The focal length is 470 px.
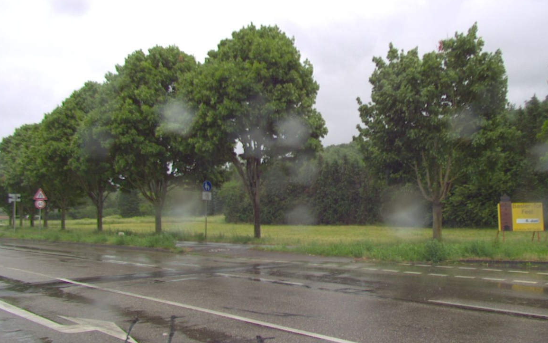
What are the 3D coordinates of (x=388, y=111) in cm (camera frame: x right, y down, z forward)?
(483, -245, 2002)

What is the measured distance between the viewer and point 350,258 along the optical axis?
650 inches

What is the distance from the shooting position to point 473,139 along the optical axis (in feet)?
64.2

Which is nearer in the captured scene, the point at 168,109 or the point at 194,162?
the point at 168,109

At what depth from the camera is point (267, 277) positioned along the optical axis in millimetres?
11560

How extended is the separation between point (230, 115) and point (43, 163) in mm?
21236

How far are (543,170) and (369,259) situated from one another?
33.0 m

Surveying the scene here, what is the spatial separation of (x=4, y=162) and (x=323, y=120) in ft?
166

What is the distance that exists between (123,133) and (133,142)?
0.69 meters

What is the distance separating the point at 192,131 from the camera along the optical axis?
76.2 feet

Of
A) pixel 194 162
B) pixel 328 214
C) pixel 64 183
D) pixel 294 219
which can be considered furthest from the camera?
pixel 294 219

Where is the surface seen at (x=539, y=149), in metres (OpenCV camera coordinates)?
(24.74, -2.03, 43.09)

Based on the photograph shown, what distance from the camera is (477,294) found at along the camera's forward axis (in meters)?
14.3

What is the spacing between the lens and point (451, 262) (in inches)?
572

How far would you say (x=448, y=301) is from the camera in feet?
63.7

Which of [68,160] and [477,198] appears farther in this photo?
[477,198]

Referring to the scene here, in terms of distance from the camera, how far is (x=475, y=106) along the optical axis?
1954 cm

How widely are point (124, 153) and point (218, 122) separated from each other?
9530 mm

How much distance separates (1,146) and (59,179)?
24.2 m

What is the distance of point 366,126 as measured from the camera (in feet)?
72.9

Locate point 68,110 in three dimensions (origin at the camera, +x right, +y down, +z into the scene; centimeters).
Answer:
(-1563, -444, 3746)

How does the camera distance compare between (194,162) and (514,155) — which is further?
(514,155)

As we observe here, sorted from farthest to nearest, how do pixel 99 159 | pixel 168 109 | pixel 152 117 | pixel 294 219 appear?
pixel 294 219
pixel 99 159
pixel 152 117
pixel 168 109
